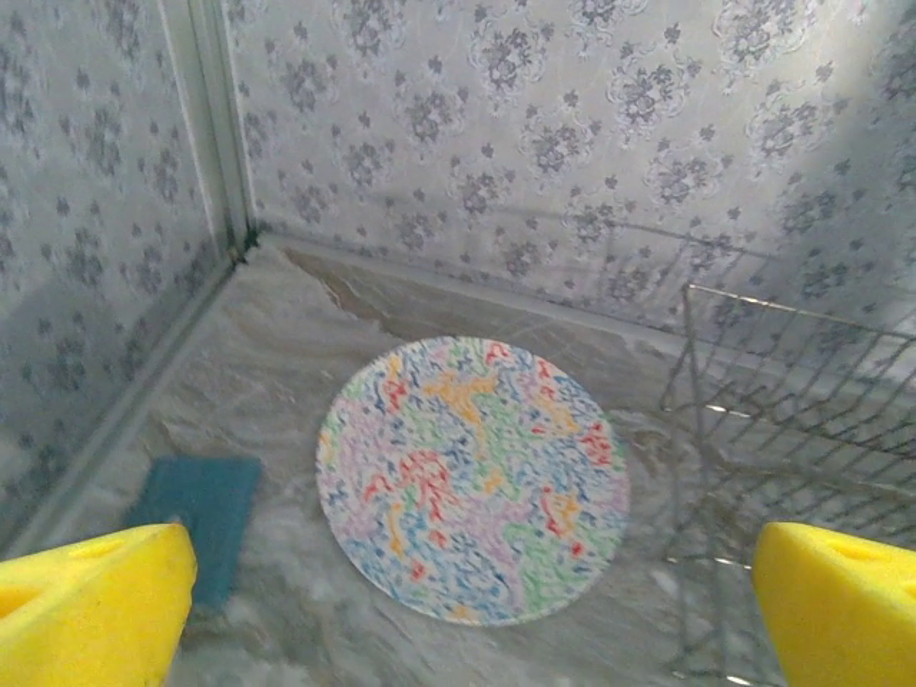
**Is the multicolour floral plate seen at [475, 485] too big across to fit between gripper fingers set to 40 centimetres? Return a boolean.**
False

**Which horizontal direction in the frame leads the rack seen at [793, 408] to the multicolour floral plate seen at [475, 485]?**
left

